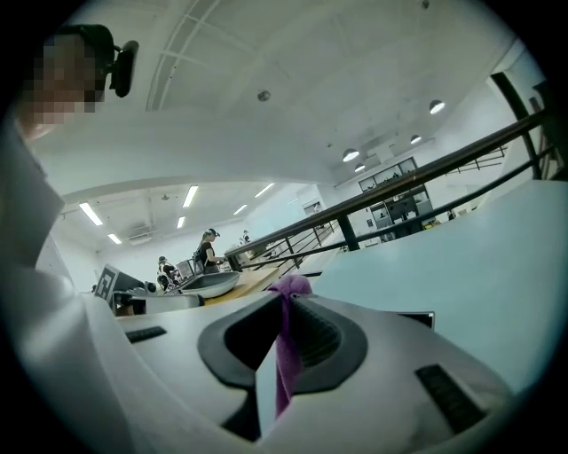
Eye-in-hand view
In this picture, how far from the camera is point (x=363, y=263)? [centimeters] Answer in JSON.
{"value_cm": 49}
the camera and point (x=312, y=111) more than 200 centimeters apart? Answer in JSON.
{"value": true}
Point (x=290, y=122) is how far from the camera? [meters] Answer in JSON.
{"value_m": 2.81}
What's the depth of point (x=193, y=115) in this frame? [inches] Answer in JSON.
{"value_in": 65}
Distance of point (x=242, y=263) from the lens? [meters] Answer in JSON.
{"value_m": 1.74}
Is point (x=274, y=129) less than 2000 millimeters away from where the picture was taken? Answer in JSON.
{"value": false}
